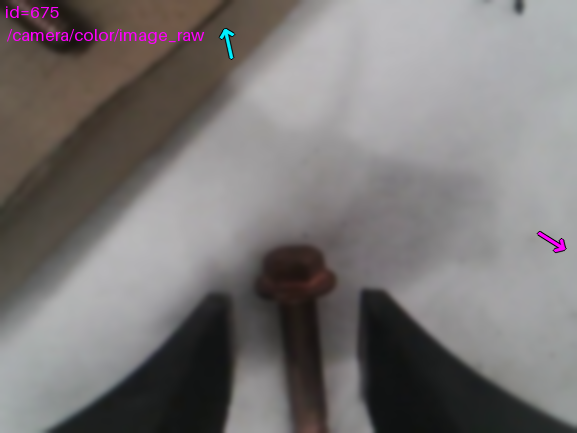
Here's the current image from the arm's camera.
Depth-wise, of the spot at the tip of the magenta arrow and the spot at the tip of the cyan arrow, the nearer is the spot at the tip of the cyan arrow.
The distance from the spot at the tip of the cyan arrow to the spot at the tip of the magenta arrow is 4.7 in.
